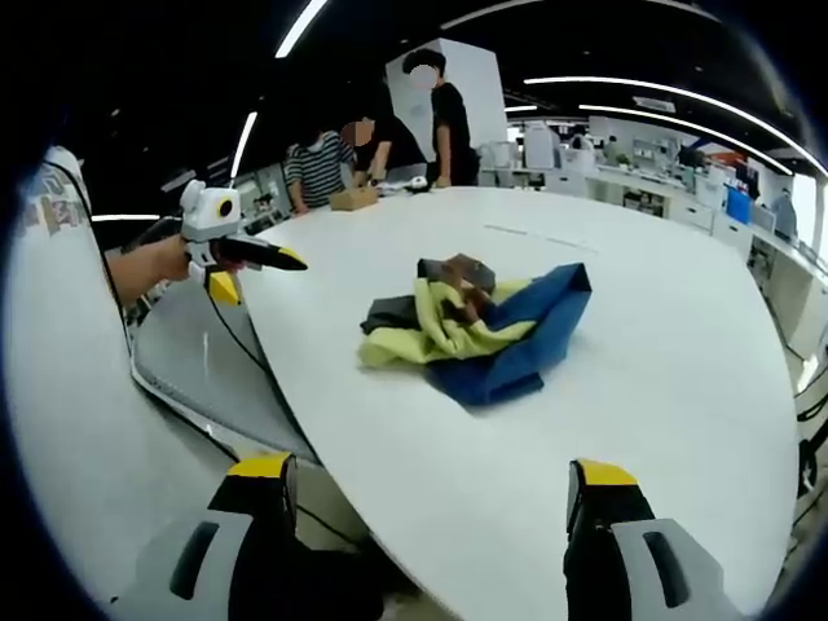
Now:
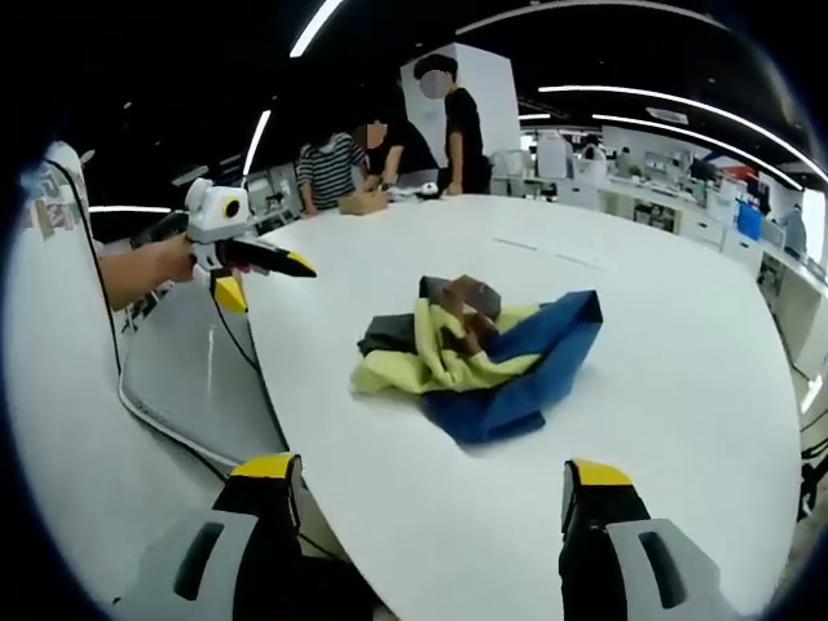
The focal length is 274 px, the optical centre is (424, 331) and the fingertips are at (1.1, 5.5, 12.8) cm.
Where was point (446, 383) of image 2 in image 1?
[449, 351]
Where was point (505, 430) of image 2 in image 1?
[505, 391]
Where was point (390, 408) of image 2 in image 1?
[396, 378]
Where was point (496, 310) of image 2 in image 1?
[491, 285]
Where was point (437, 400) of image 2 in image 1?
[441, 368]
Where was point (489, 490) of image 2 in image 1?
[495, 449]
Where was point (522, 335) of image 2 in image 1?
[516, 306]
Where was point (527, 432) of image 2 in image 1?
[526, 394]
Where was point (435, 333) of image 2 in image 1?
[435, 306]
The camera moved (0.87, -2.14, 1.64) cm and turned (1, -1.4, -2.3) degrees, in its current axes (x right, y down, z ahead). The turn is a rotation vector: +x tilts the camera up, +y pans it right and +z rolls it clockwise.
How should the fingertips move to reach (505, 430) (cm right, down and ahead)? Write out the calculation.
Match in image 1: (505, 391)
Lens distortion: too large to triangulate
Depth by eye ≈ 20.4 cm
Right of the camera ≈ 6.4 cm
Down from the camera ≈ 7.9 cm
From the fingertips = (right, down, depth) − fingertips = (6.4, 7.9, 20.4) − (1.1, 5.5, 12.8) = (5.3, 2.4, 7.6) cm
Would the fingertips close on that exact spot? no
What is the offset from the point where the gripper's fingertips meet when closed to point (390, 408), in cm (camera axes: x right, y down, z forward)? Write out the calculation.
Match in image 1: (396, 378)
Lens distortion: small
Corrected for the turn = (396, 378) rotated by (-1, 1.4, 2.3) degrees = (401, 382)
Shift in y = 382 − 408 = -26 px
Pixels from centre = 382 − 331 = 51 px
Depth = (focal length × move down − pixels from centre × move ahead) / shift = (274 × (-2.14) − 51 × 1.64) / (-26) = (-586.36 − 83.64) / (-26) = -670 / (-26) = 25.8 cm
Right of the camera ≈ -3.4 cm
Down from the camera ≈ 7.5 cm
From the fingertips = (right, down, depth) − fingertips = (-3.4, 7.5, 25.8) − (1.1, 5.5, 12.8) = (-4.5, 2.0, 13.0) cm
Would the fingertips close on that exact spot? no
